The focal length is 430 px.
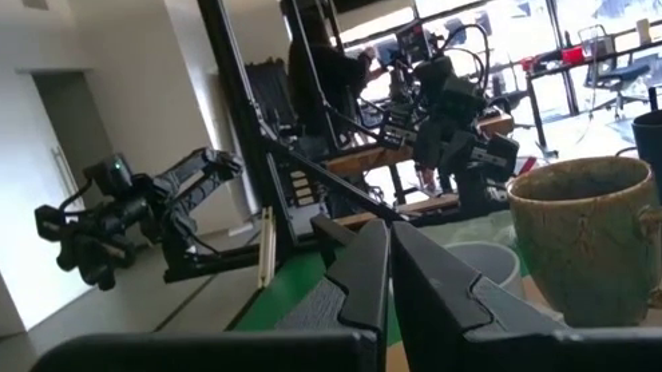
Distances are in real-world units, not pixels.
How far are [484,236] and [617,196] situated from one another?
1.235 ft

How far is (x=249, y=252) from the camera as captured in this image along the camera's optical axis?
0.867 m

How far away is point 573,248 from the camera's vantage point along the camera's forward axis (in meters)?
0.301

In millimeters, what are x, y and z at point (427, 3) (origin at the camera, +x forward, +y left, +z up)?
(4240, -974, 1842)

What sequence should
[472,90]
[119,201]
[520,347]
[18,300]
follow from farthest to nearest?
[18,300]
[119,201]
[472,90]
[520,347]

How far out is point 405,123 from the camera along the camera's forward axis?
59.8 cm

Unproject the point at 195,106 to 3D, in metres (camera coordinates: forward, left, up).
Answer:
(3.992, 1.217, 0.725)

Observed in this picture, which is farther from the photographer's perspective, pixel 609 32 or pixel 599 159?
pixel 609 32

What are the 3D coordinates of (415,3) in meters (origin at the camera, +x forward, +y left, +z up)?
(4.271, -0.857, 1.851)

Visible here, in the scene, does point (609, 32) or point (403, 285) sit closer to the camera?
point (403, 285)

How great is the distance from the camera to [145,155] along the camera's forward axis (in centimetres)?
417.0

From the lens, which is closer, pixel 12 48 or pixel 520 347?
pixel 520 347

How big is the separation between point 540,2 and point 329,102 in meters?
2.894

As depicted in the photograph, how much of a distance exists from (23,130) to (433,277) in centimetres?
422.6

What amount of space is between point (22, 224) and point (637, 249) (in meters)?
3.992

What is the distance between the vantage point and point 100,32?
401.8 cm

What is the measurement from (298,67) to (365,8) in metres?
2.537

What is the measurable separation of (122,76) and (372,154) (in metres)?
3.069

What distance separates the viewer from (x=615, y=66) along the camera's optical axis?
3562 millimetres

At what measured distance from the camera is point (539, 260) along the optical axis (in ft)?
1.091

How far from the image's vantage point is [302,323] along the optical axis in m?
0.061

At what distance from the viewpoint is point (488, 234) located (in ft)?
2.122

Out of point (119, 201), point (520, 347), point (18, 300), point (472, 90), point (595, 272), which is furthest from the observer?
point (18, 300)
